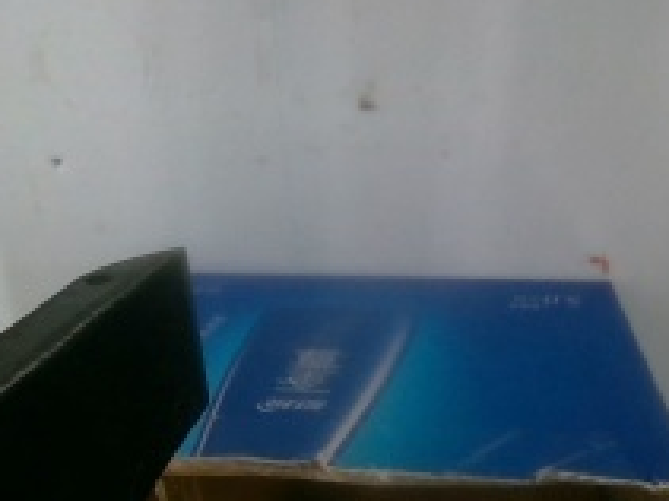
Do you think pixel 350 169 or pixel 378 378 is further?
pixel 350 169

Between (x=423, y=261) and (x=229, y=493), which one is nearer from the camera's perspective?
(x=229, y=493)

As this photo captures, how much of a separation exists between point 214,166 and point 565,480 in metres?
0.227

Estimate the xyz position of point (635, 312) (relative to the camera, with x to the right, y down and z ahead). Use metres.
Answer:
(0.150, 0.031, 0.324)

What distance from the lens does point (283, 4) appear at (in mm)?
315

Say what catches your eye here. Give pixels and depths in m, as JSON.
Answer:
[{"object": "box", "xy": [432, 378], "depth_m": 0.241}]

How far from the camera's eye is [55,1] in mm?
336

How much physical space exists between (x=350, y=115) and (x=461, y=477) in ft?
0.615

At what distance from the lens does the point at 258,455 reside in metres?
0.204

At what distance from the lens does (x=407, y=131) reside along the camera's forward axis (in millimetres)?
321

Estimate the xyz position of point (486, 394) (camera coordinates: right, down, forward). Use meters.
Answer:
(0.051, 0.049, 0.227)

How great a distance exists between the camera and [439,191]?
0.326m

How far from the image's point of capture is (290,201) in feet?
1.126

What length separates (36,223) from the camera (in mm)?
373

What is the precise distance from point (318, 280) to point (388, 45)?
11.6 centimetres

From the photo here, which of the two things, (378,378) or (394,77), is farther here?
(394,77)

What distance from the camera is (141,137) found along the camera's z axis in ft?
1.142

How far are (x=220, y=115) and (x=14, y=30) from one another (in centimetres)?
9.8
